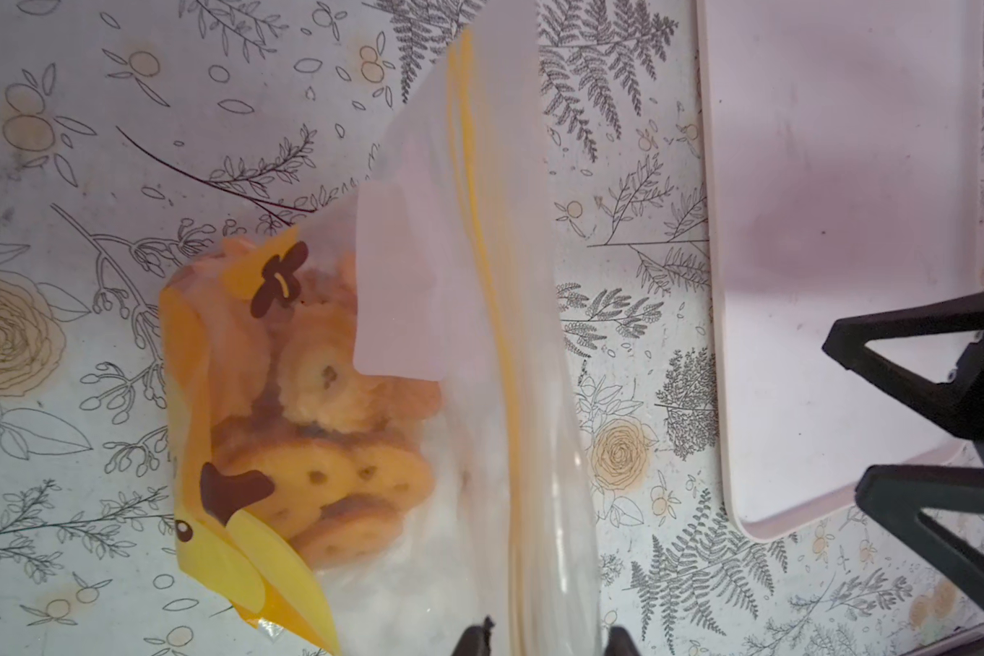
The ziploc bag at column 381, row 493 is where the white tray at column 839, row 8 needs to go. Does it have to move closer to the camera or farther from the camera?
Closer
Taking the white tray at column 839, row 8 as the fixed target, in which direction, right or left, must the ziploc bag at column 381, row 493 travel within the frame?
Right
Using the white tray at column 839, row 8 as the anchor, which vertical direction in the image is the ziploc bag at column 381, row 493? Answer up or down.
Down
